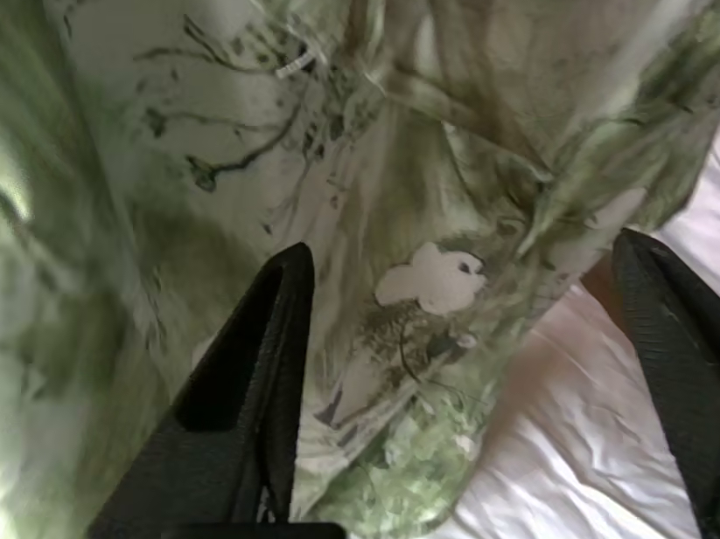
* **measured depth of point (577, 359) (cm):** 70.8
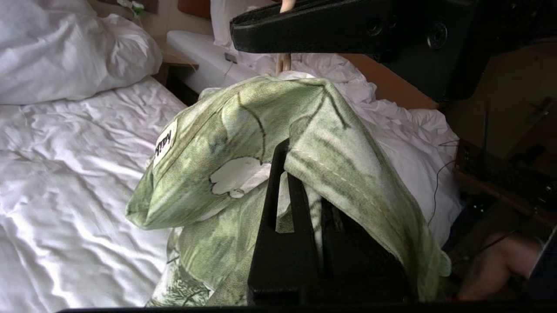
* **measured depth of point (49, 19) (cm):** 71.1
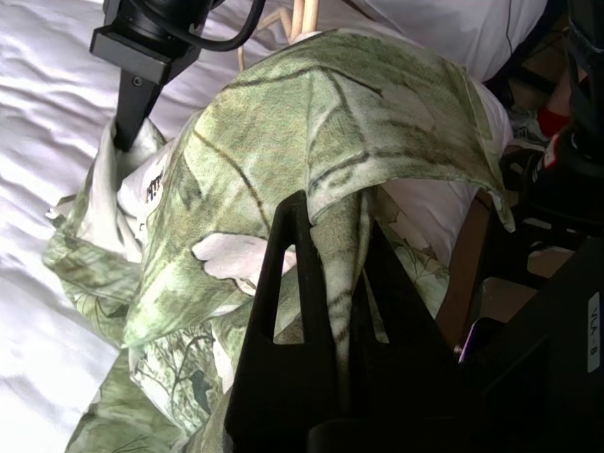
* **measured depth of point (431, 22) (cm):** 117.4
